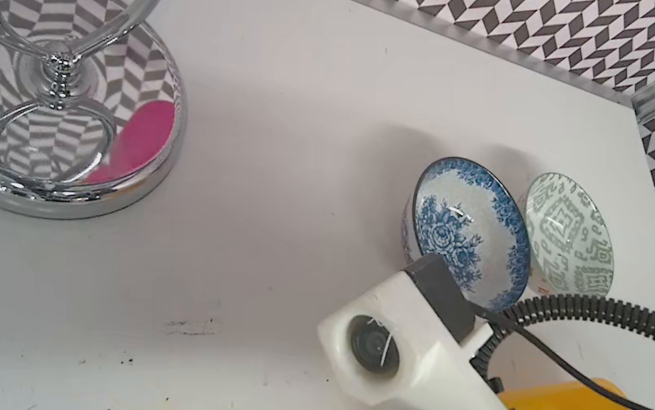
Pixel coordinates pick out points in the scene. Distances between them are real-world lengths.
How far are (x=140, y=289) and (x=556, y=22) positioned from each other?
1.743ft

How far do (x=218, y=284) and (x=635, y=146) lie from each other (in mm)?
654

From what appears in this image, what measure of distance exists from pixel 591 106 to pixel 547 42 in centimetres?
12.2

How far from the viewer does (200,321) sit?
354mm

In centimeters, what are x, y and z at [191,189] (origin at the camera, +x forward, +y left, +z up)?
(38.2, 9.1, 0.9)

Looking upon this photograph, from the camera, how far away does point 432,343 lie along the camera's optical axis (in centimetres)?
17.1

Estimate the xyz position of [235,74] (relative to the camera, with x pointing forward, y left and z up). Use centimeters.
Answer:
(43.5, 6.9, 9.6)

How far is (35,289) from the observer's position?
314mm

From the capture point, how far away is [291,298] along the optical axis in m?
0.39

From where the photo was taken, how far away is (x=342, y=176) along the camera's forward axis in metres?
0.46

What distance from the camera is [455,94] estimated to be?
57.4cm

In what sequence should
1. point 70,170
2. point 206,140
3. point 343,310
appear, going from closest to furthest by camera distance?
point 343,310
point 70,170
point 206,140

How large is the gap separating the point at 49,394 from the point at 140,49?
0.21 meters

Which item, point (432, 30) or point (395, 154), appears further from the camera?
point (432, 30)

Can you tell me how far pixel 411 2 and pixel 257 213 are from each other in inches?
11.64

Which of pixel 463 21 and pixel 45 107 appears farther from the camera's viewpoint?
pixel 463 21

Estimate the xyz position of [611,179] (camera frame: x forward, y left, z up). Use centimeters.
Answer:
(69.1, -37.3, 3.2)

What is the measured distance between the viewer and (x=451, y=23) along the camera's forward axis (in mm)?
603

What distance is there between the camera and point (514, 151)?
1.956ft

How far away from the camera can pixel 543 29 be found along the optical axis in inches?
24.72

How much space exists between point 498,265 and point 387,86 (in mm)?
189

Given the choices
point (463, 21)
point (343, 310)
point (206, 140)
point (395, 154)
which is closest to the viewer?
point (343, 310)

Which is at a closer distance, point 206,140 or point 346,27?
point 206,140
